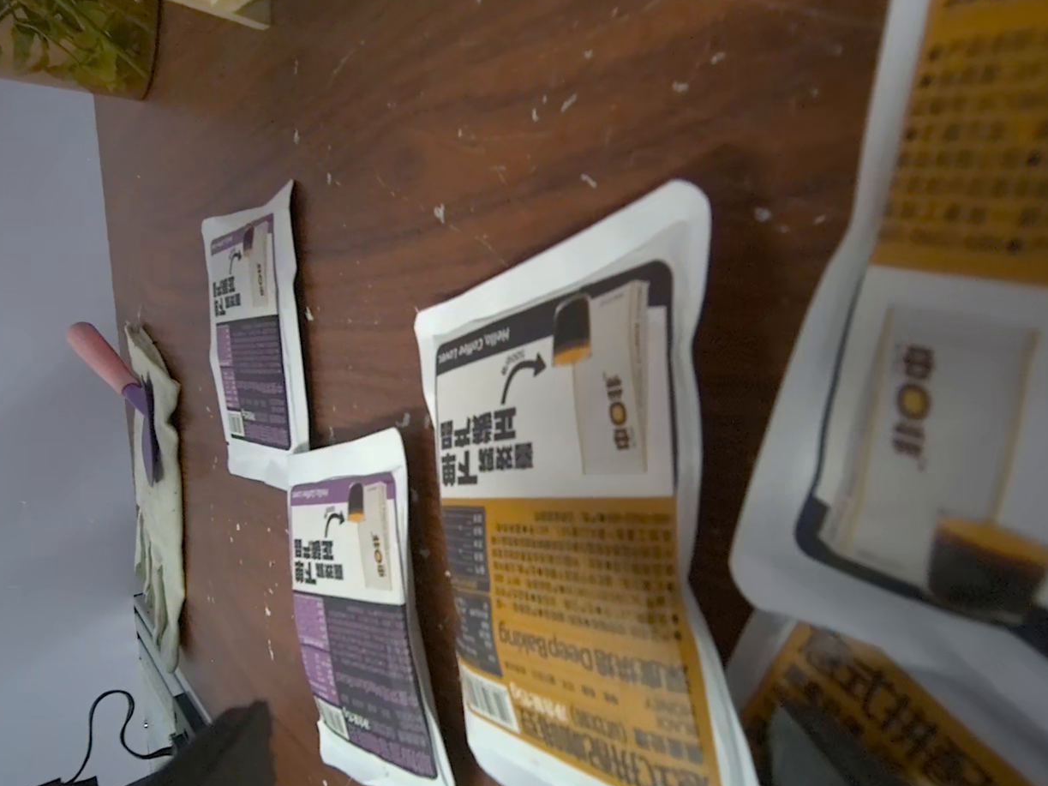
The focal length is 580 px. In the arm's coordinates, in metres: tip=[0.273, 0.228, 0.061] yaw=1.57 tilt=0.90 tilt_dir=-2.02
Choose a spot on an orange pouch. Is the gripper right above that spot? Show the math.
Orange pouch: at (581, 573)
Where the gripper would land: (605, 677)
Error right in the image ≈ -0.006 m
Error up in the image ≈ 0.019 m
Image right, in the arm's axes = (cos(yaw), sin(yaw)) = (cos(1.57), sin(1.57)) = (0.001, 1.000)
Image up, in the arm's axes = (-sin(yaw), cos(yaw)) = (-1.000, 0.001)
Move = error right × image right + error up × image up = -0.006 × (0.001, 1.000) + 0.019 × (-1.000, 0.001) = (-0.019, -0.006) m
New position = tip + move = (0.273, 0.228) + (-0.019, -0.006) = (0.254, 0.222) m
Distance to move = √((-0.019)² + (-0.006)²) = 0.01992 m
Lined up (within 0.02 m)? 0.01992 < 0.02, so yes
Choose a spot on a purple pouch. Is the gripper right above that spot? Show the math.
Purple pouch: at (368, 610)
Where the gripper would land: (605, 677)
Error right in the image ≈ -0.105 m
Error up in the image ≈ -0.024 m (as if seen from straight overhead; perspective puts the point's pixel above the landing spot)
Image right, in the arm's axes = (cos(yaw), sin(yaw)) = (cos(1.57), sin(1.57)) = (0.001, 1.000)
Image up, in the arm's axes = (-sin(yaw), cos(yaw)) = (-1.000, 0.001)
Move = error right × image right + error up × image up = -0.105 × (0.001, 1.000) + (-0.024) × (-1.000, 0.001) = (0.024, -0.105) m
New position = tip + move = (0.273, 0.228) + (0.024, -0.105) = (0.297, 0.123) m
Distance to move = √(0.024² + (-0.105)²) = 0.108 m
Lined up (within 0.02 m)? 0.108 ≥ 0.02, so no
